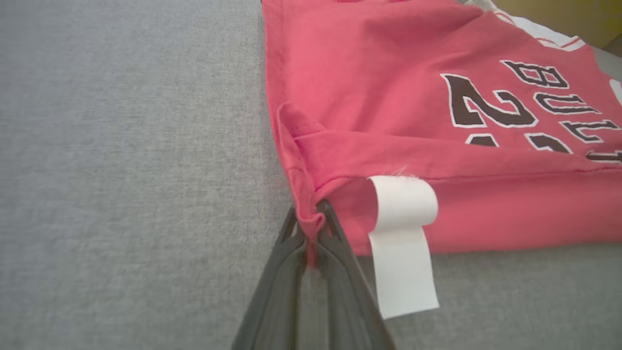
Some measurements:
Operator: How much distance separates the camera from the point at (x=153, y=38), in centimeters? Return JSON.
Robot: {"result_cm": 15.8}
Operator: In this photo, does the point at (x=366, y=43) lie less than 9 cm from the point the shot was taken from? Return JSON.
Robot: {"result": false}
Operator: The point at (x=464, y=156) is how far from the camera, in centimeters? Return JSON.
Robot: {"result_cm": 12.4}
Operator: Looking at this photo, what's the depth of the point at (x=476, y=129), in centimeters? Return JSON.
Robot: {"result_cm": 15.4}
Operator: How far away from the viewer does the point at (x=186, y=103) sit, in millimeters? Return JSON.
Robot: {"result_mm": 134}
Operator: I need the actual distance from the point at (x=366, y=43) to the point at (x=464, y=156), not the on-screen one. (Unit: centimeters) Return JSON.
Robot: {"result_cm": 9.8}
